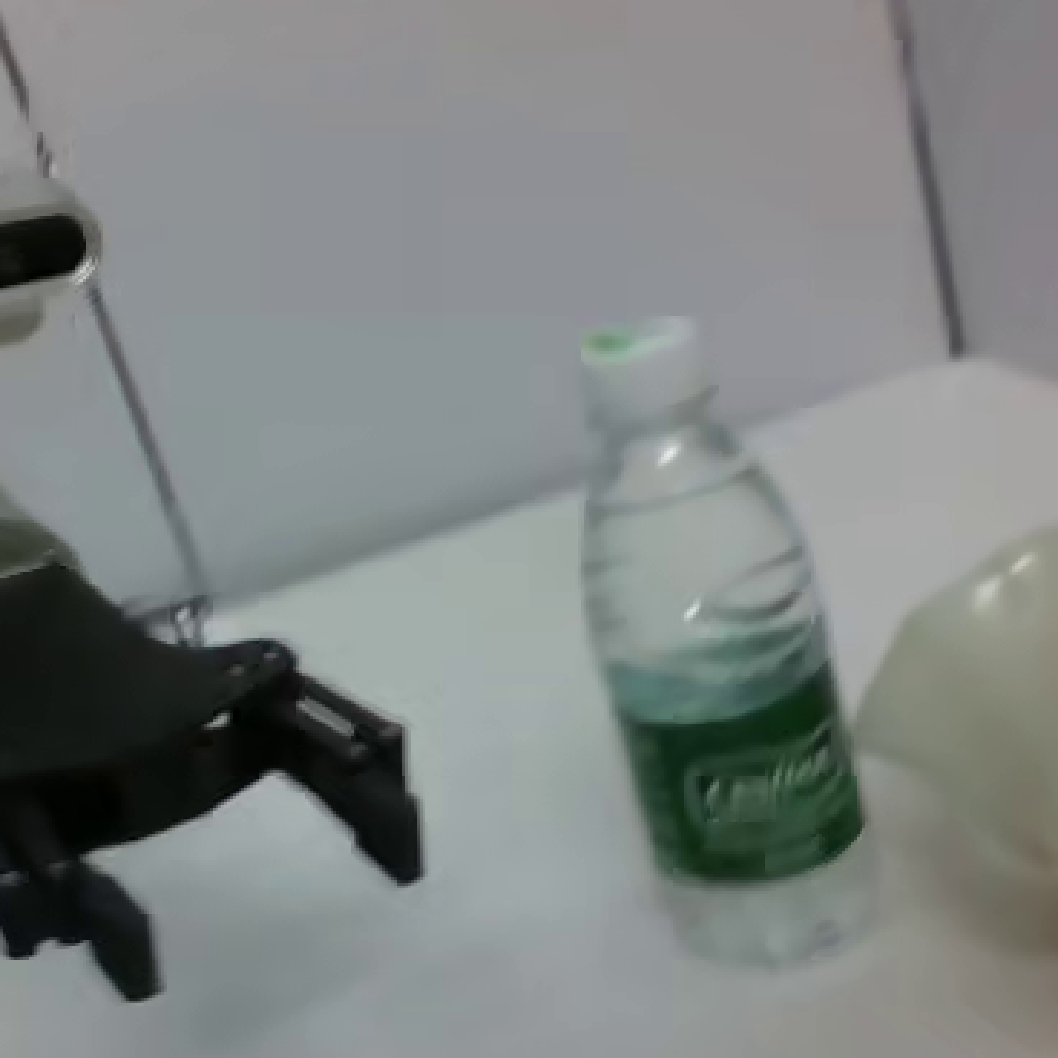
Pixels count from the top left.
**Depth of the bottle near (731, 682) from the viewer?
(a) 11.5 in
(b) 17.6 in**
(b)

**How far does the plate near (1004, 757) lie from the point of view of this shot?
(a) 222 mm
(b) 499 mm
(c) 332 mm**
(b)

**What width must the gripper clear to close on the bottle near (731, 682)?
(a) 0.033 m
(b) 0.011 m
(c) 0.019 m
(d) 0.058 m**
(d)

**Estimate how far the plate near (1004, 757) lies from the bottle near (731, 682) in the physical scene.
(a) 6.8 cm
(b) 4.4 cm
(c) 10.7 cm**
(c)

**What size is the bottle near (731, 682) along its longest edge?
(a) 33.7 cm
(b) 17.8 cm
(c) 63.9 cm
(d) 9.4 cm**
(b)

